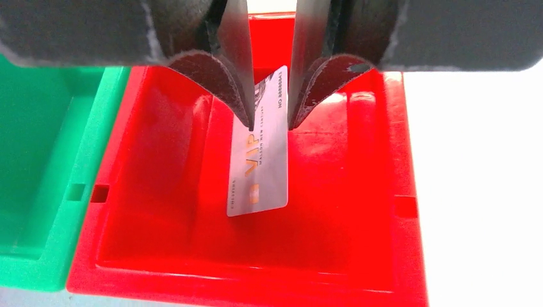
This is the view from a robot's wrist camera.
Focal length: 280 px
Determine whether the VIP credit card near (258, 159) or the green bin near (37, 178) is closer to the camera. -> The VIP credit card.
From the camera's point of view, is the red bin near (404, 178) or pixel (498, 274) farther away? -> Pixel (498, 274).
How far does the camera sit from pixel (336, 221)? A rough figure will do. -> ~164 millimetres.
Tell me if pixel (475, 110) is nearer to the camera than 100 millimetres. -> Nope.
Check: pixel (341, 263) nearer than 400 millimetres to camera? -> Yep.
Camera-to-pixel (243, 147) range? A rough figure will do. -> ~175 millimetres.
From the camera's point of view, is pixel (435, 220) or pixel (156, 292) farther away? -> Pixel (435, 220).
